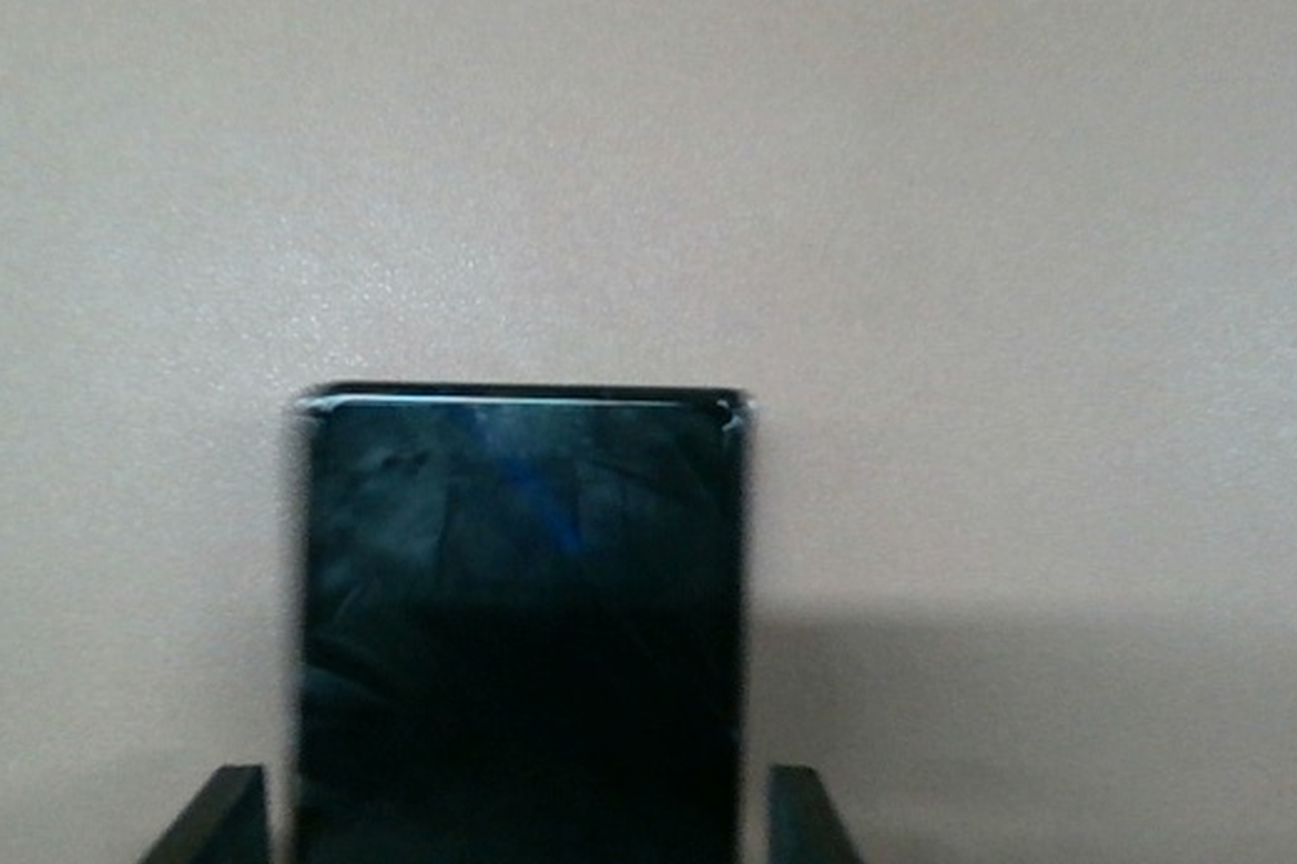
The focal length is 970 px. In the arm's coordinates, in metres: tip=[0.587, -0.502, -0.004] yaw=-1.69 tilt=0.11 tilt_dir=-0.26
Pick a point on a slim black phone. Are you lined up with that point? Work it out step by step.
Slim black phone: at (514, 698)
Going straight down, the gripper lands at: (517, 798)
Error right in the image ≈ 0.002 m
Error up in the image ≈ 0.024 m
Image right, in the arm's axes = (cos(yaw), sin(yaw)) = (cos(-1.69), sin(-1.69)) = (-0.119, -0.993)
Image up, in the arm's axes = (-sin(yaw), cos(yaw)) = (0.993, -0.119)
Move = error right × image right + error up × image up = 0.002 × (-0.119, -0.993) + 0.024 × (0.993, -0.119) = (0.024, -0.005) m
New position = tip + move = (0.587, -0.502) + (0.024, -0.005) = (0.611, -0.507) m
Length of the move = √(0.024² + (-0.005)²) = 0.025 m
Lined up (within 0.02 m)? 0.025 ≥ 0.02, so no
